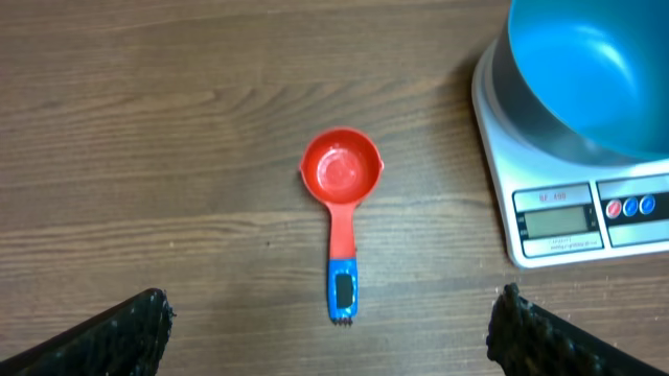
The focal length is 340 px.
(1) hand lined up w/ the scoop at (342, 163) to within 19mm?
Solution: No
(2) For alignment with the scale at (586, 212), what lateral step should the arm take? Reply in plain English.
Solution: That's 208mm to the right.
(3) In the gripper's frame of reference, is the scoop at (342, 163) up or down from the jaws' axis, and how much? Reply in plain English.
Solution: Move 37mm down.
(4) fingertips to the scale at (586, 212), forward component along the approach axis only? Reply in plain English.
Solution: Around 170mm to go.
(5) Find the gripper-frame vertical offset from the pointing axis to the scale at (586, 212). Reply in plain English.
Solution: Move 67mm down.
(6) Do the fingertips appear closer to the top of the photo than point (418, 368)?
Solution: Yes.
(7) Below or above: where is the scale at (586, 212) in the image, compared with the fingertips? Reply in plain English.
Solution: The scale at (586, 212) appears above the fingertips in the image.
